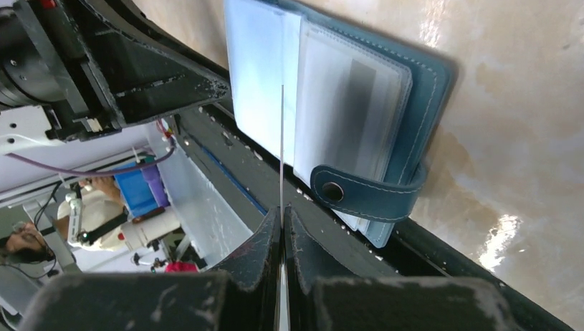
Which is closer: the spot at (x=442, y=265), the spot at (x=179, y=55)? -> spot at (x=442, y=265)
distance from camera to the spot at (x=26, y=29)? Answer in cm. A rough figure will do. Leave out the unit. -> 18
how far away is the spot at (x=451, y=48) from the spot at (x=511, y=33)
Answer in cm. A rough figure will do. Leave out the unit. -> 2
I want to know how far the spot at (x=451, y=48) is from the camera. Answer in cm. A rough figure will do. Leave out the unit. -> 10
